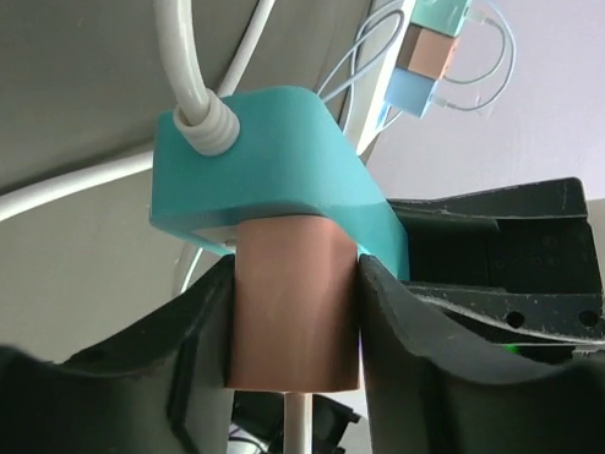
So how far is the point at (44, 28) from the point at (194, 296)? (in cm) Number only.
9.2
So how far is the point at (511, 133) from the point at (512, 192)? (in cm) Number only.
54.5
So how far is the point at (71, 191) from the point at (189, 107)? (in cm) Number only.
9.1
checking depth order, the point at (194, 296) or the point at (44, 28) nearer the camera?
point at (194, 296)
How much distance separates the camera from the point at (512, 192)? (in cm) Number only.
23.9
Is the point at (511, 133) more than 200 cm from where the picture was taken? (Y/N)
N
